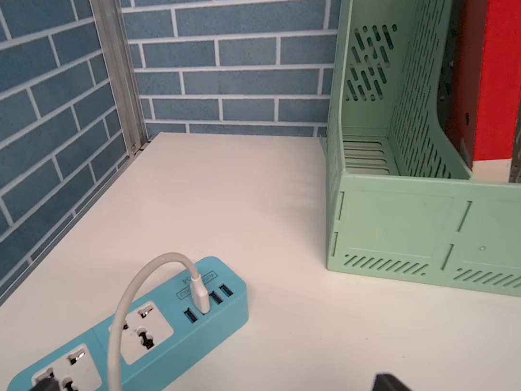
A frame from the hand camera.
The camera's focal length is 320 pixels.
Find the left/right offset of the blue power strip at 180,353 relative to the tips of the gripper. -> left 2.4 cm
